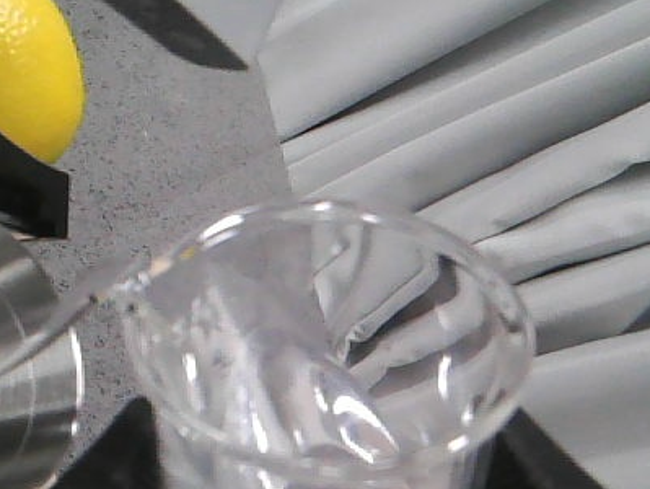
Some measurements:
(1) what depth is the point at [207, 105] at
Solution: It's about 0.588 meters away.
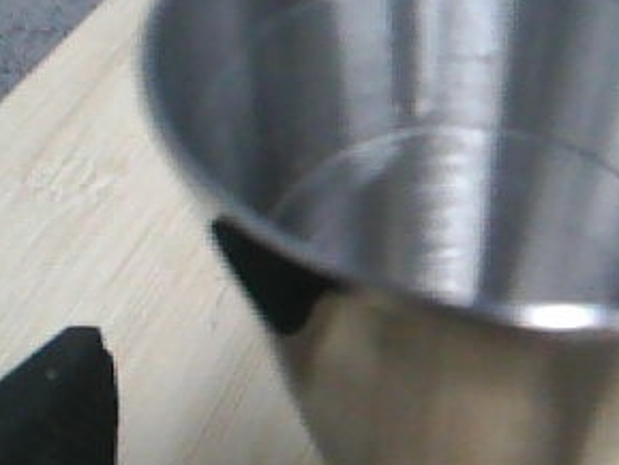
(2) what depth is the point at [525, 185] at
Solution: It's about 0.098 meters away.
